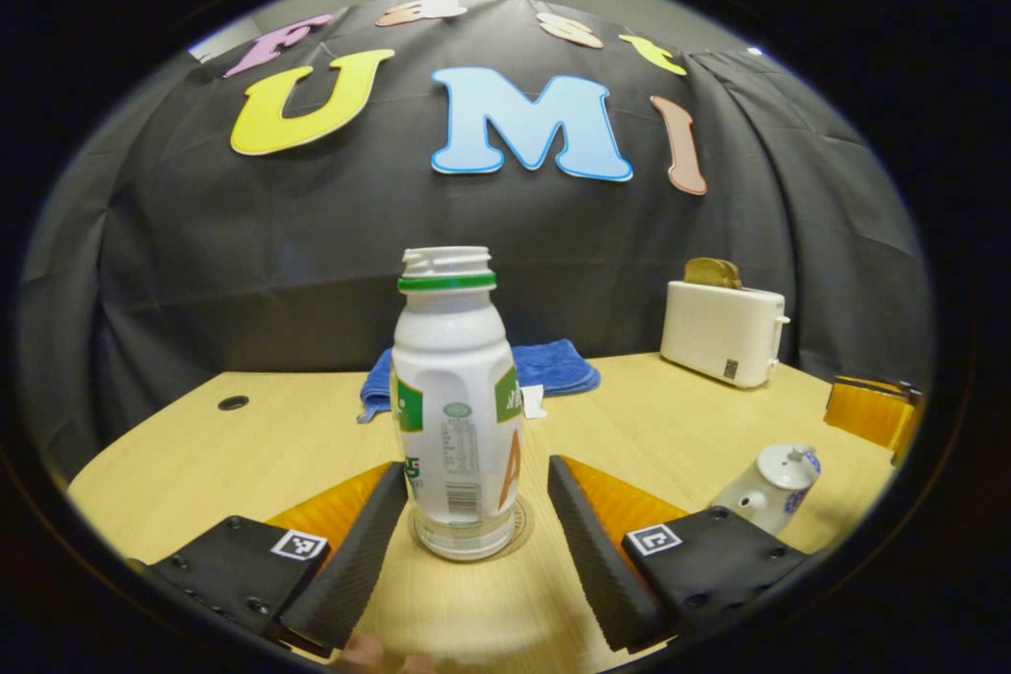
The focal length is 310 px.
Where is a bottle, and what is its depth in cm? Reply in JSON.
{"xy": [457, 406], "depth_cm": 10.7}
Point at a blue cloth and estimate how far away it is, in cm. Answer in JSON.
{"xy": [551, 364], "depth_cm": 44.8}
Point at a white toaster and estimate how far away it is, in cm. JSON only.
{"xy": [722, 321], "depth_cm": 36.2}
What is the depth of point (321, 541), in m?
0.07
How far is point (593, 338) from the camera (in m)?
0.55
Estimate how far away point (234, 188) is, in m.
0.42
